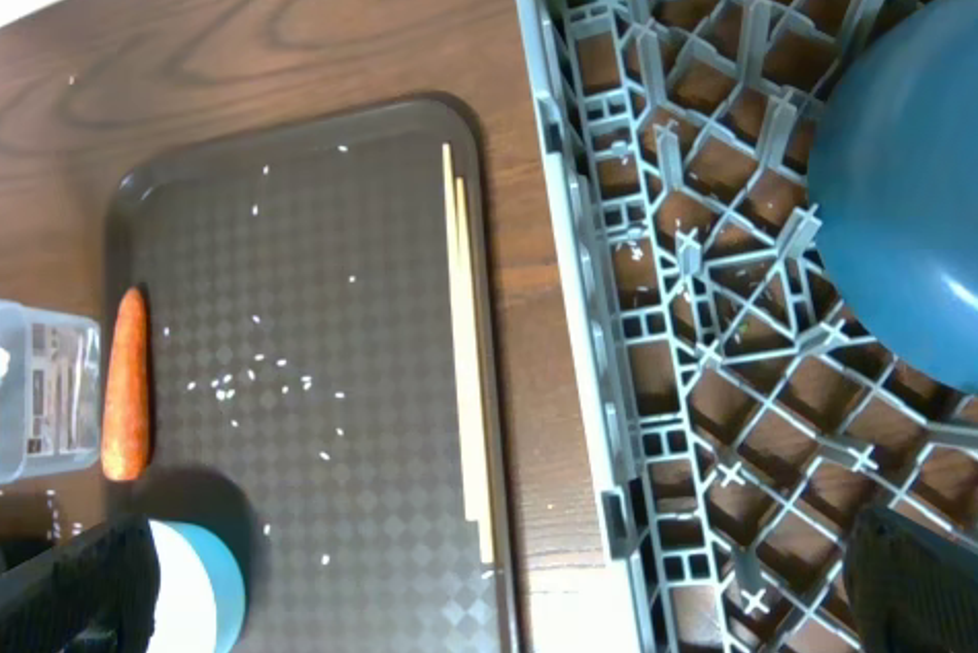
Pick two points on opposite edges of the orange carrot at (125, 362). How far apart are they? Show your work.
Physical size ~ 13.3 cm
Endpoints: (125, 293), (125, 478)
Size in pixels = 478 - 293 = 185 px
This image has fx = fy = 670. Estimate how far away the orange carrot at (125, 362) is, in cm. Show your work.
Depth = focal length * physical size / size in pixels = 670 * 13.3 / 185 = 48.2 cm
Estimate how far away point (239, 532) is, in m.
0.453
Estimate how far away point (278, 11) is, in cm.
49.9
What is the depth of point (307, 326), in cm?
45.6
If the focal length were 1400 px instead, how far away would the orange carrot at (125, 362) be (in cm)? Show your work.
Depth = focal length * physical size / size in pixels = 1400 * 13.3 / 185 = 100.6 cm
